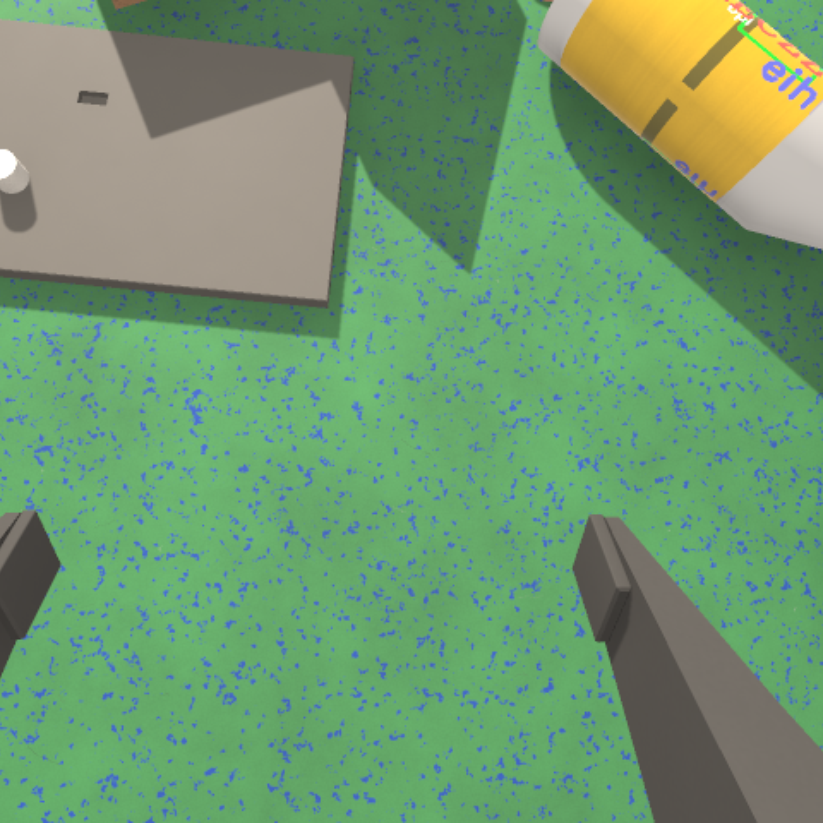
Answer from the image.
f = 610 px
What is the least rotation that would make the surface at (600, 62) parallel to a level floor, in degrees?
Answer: 81
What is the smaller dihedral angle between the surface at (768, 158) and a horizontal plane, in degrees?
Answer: 54
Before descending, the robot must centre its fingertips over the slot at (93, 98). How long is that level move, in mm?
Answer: 235
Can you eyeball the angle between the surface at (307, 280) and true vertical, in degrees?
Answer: 90
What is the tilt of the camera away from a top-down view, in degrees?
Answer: 13
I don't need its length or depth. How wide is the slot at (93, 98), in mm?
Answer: 7
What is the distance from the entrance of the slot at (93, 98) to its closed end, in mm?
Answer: 3
